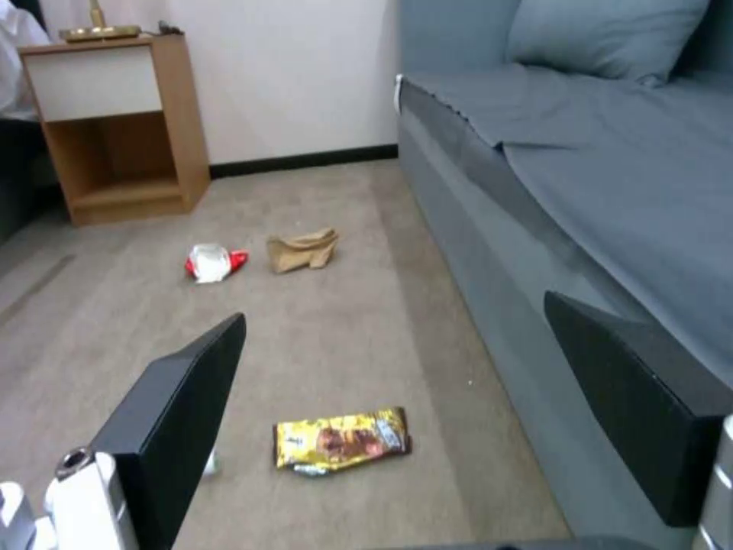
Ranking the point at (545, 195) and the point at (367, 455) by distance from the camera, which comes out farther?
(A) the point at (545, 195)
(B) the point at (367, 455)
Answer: (B)
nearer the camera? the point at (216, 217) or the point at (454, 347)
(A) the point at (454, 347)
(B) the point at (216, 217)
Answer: (A)
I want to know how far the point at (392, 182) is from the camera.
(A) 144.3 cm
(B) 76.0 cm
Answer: (A)
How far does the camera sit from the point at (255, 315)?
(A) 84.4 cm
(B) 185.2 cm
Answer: (A)
